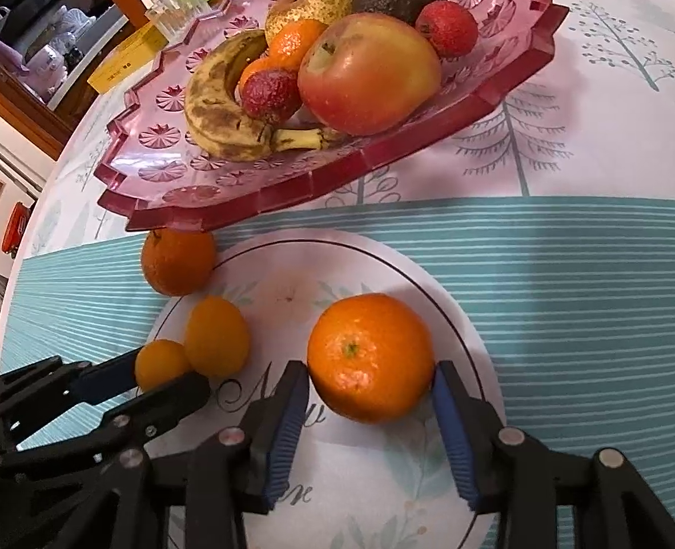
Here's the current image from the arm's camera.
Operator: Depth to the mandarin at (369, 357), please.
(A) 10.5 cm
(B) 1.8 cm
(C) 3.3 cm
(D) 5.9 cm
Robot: A
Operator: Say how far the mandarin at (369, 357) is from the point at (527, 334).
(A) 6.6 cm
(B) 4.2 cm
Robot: A
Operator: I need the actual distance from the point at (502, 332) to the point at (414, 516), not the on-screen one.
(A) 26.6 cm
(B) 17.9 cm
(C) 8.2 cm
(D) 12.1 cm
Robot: C
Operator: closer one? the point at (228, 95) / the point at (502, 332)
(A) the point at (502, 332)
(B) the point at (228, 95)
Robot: A
